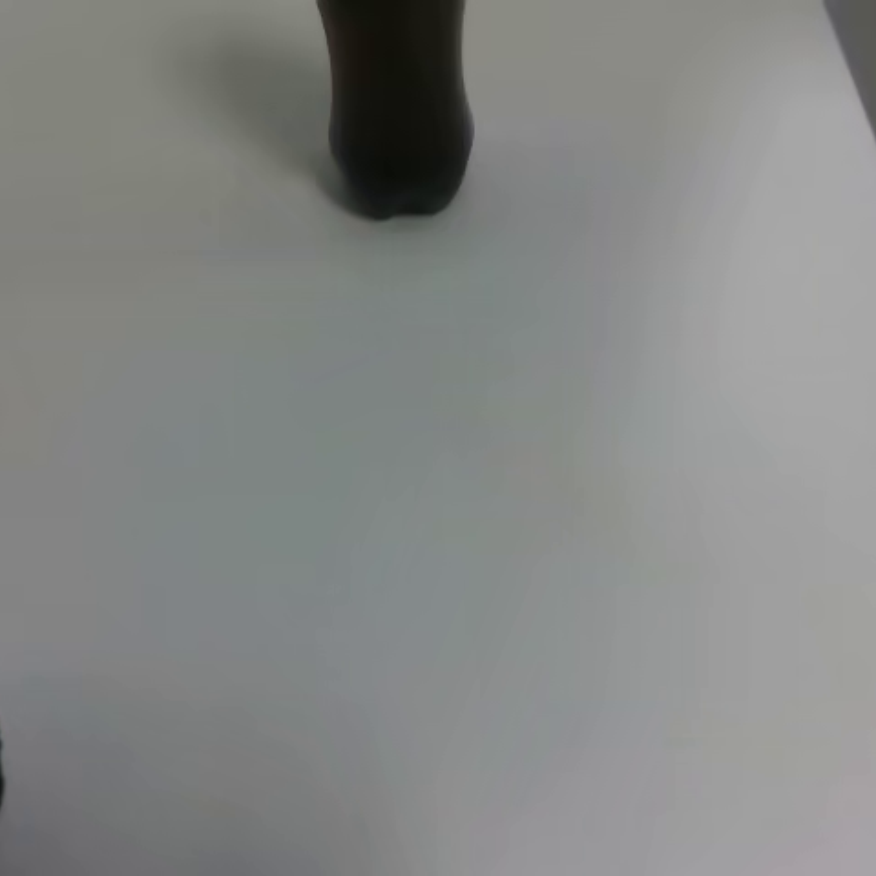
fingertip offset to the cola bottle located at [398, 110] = Left 0.3 inches; up 0.9 inches; forward 14.4 inches
